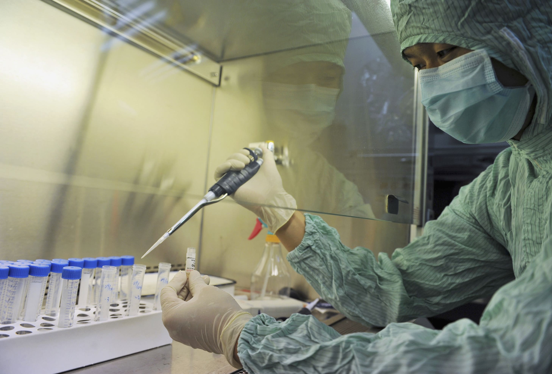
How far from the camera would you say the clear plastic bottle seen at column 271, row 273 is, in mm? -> It's roughly 1108 millimetres from the lens.
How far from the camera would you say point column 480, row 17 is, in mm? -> It's roughly 604 millimetres from the lens.
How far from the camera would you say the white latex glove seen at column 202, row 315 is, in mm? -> It's roughly 572 millimetres from the lens.
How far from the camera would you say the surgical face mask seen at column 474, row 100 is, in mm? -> It's roughly 647 millimetres from the lens.
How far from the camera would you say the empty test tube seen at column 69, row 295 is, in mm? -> It's roughly 645 millimetres from the lens.
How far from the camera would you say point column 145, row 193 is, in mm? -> It's roughly 993 millimetres from the lens.
